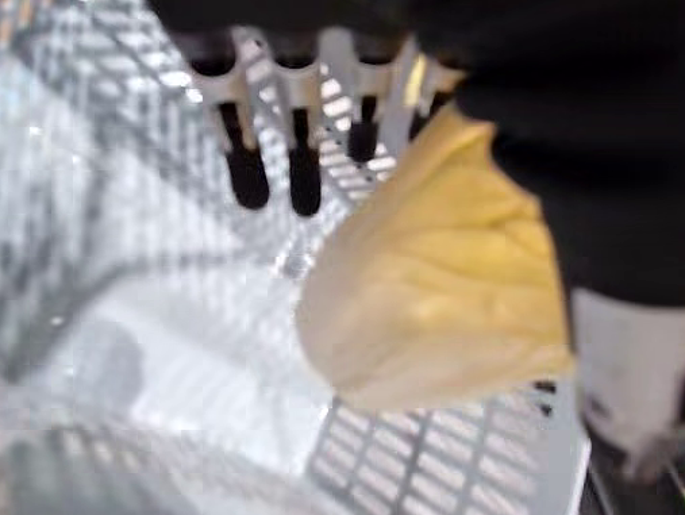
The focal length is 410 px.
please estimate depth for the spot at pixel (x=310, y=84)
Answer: 140mm
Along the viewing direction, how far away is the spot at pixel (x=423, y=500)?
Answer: 260mm
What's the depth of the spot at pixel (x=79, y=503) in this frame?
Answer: 89mm
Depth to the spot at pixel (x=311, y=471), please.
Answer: 291mm
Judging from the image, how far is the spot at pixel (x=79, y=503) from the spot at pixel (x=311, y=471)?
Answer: 226mm
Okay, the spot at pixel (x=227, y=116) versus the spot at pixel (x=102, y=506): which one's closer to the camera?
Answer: the spot at pixel (x=102, y=506)
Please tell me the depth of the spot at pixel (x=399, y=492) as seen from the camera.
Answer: 274mm
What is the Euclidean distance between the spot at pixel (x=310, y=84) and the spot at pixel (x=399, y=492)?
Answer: 258mm
